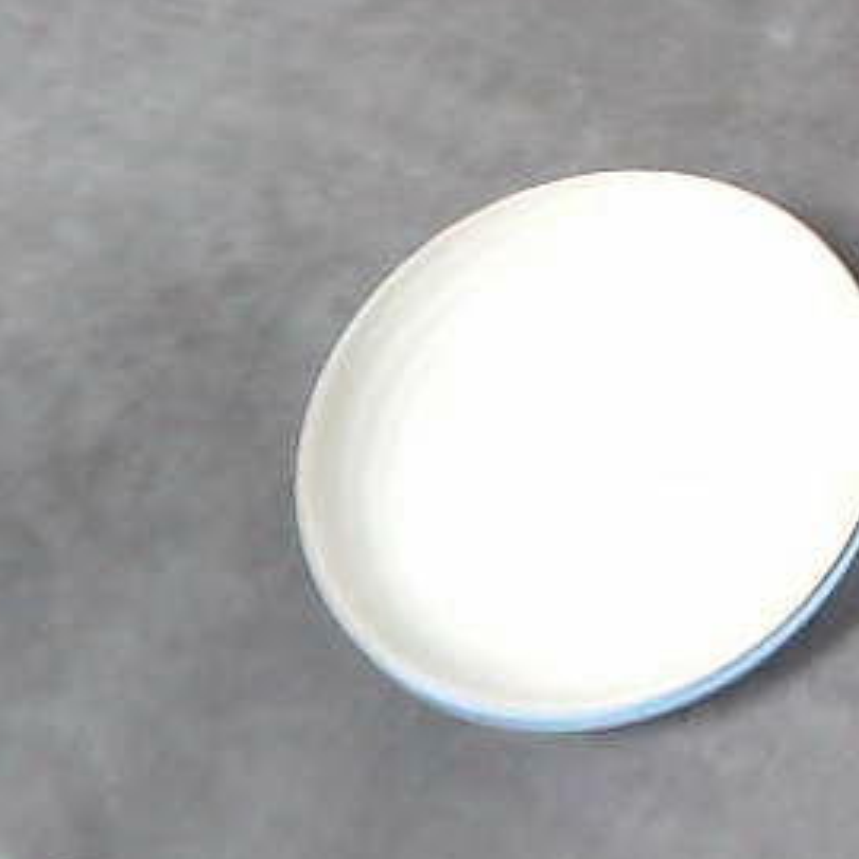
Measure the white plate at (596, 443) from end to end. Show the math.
Physical span ≈ 20.0 cm
Edges: (380, 666), (814, 232)
Span in the image = √((814 − 380)² + (666 − 232)²) = 614 px
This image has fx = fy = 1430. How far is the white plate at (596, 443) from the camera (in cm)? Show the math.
Distance from the camera = focal length × physical span ÷ span in the image = 1430 × 20.0 ÷ 614 = 46.6 cm
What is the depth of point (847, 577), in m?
0.455
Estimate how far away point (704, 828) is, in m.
0.433
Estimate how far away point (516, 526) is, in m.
0.488
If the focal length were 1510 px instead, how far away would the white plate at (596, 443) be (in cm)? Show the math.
Distance from the camera = focal length × physical span ÷ span in the image = 1510 × 20.0 ÷ 614 = 49.2 cm
